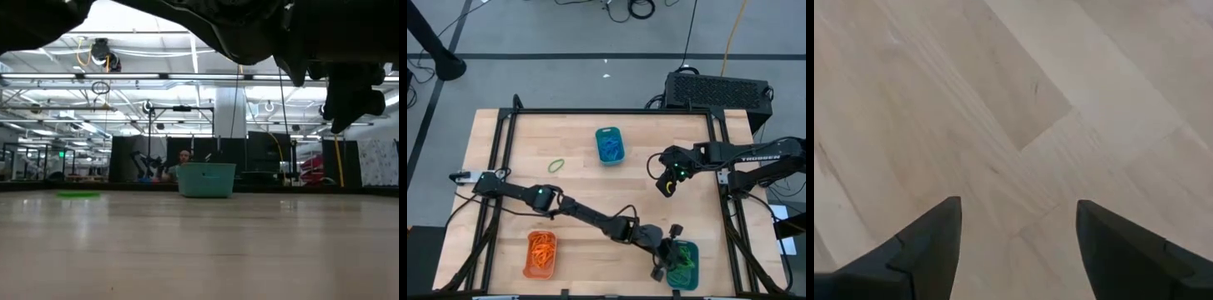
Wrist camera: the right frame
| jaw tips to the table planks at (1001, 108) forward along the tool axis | 13 cm |
